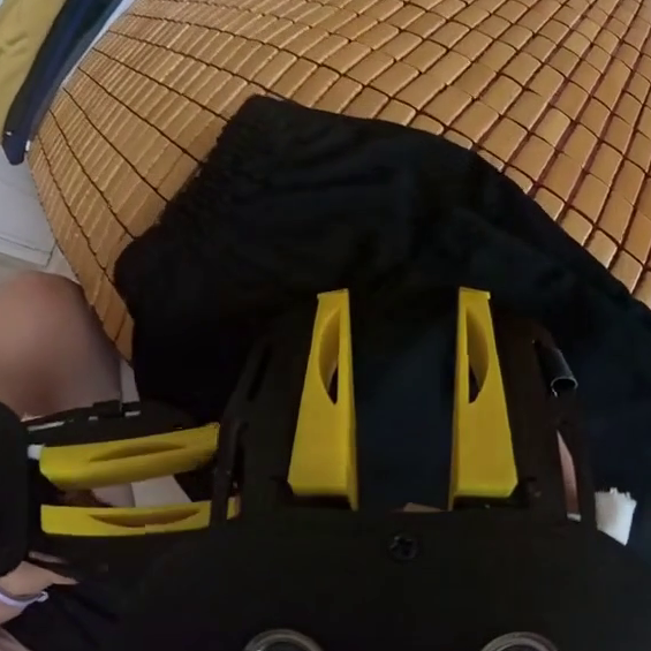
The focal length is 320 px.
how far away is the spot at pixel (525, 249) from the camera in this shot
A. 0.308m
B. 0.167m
B
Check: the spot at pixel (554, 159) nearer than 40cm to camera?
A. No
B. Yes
B
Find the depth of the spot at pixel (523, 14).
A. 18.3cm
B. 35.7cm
A
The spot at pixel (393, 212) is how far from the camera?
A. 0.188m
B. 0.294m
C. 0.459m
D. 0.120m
A
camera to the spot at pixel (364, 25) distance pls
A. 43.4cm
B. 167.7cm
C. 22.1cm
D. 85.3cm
C
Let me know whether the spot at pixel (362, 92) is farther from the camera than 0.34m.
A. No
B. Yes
A
